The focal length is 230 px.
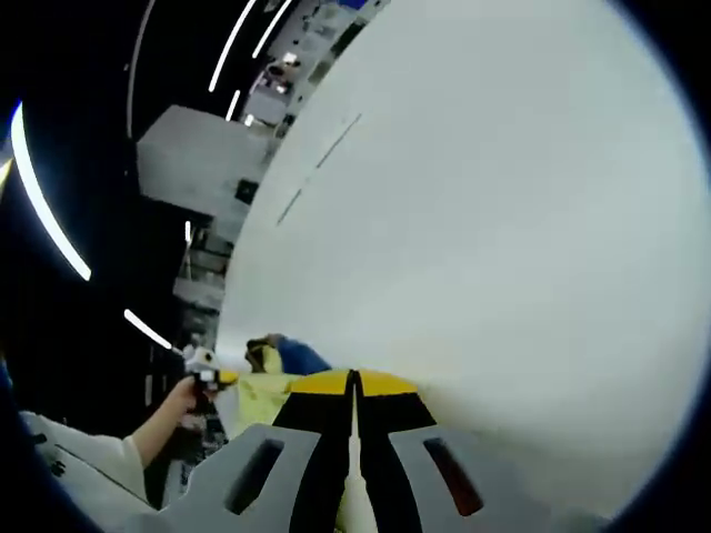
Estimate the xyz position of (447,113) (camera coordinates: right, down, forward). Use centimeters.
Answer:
(6.7, -10.8, 13.1)

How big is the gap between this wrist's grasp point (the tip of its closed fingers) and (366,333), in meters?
0.03

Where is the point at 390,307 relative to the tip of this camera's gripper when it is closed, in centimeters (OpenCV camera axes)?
(1.2, -3.1, 1.4)

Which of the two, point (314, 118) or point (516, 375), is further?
point (314, 118)

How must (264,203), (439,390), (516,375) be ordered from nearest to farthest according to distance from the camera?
(516,375), (439,390), (264,203)

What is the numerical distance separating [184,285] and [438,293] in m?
5.86

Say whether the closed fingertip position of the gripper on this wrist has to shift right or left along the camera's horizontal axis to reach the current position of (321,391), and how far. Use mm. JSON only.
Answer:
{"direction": "left", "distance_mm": 24}

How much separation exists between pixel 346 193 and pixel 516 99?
0.592ft

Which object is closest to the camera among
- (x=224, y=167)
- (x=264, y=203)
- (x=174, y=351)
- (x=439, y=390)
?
(x=439, y=390)

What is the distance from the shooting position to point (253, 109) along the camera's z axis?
1.83 meters

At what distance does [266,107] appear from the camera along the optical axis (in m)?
1.84

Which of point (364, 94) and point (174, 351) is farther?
point (174, 351)

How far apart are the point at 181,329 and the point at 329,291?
5941 mm

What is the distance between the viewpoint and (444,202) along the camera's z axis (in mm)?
123

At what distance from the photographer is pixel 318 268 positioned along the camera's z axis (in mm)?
245

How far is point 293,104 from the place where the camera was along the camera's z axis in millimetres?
1808

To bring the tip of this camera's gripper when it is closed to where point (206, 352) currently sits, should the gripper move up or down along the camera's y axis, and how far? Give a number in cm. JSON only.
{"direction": "down", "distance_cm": 15.1}

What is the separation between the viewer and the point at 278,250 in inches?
16.37

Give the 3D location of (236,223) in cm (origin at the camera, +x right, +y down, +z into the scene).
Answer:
(-171.3, -63.8, 314.2)

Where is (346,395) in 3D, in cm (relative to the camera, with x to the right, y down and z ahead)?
(-0.3, 5.4, 8.8)

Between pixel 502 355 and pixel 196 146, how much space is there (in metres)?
3.40

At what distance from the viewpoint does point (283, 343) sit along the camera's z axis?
232 millimetres

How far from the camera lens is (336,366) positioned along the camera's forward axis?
174mm

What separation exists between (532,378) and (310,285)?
22.2 cm

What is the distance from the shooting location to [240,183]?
2.41 meters

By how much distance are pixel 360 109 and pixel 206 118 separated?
141.54 inches
